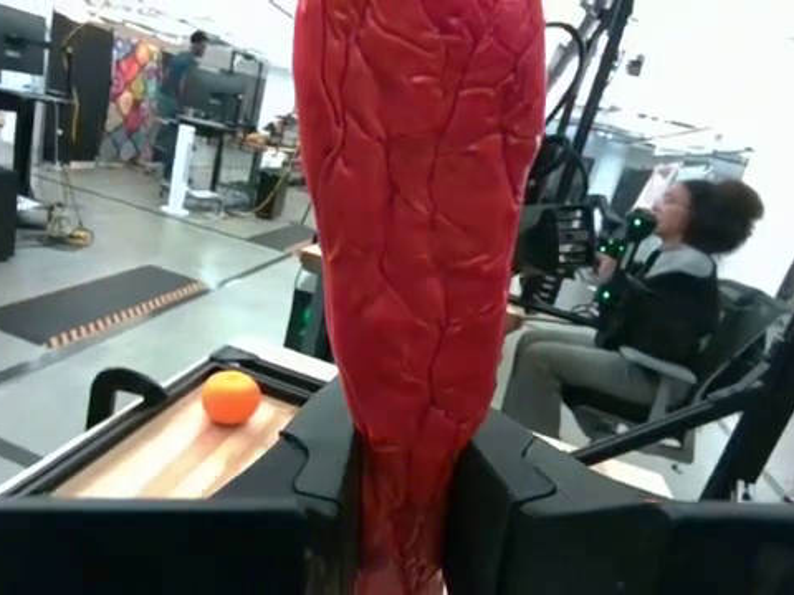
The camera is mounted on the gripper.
Operator: How wide is the orange where the fingers would close on it? Reply in plain English.
Robot: Something like 7.6 centimeters.
